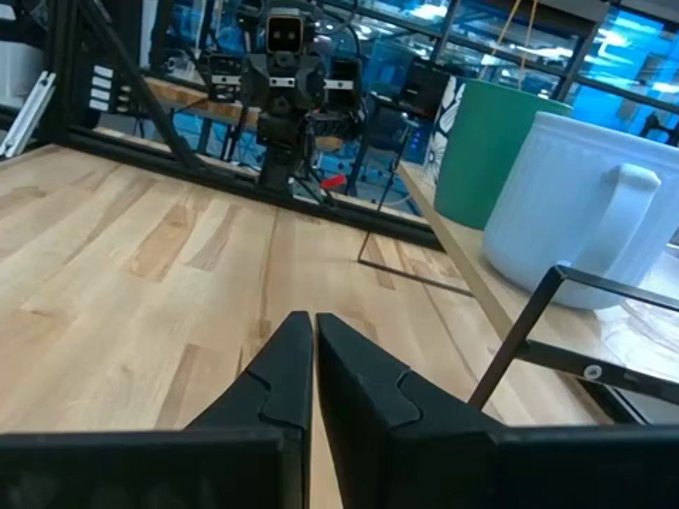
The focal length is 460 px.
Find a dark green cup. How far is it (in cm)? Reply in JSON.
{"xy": [497, 110], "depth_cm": 32.1}
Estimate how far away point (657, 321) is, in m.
0.248
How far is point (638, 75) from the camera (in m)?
4.475
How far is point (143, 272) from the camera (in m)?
0.450
